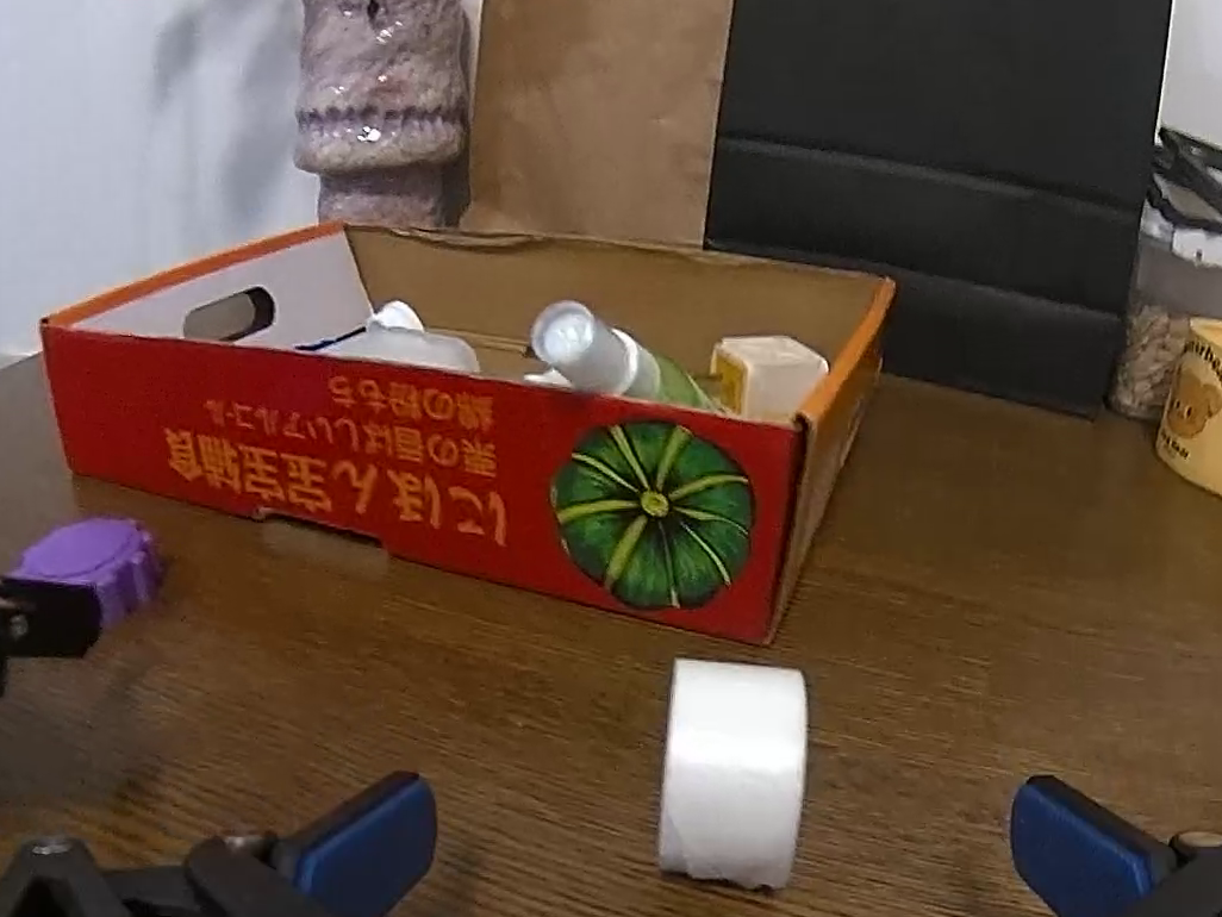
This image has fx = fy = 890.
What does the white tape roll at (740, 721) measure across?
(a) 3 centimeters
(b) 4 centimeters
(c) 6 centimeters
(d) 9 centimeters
a
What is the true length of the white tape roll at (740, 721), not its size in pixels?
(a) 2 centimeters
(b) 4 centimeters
b
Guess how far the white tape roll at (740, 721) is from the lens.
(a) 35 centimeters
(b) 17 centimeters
b
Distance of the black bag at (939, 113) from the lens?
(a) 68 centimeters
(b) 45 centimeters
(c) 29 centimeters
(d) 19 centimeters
b
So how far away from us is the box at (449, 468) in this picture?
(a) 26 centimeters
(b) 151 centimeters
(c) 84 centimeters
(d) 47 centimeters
a
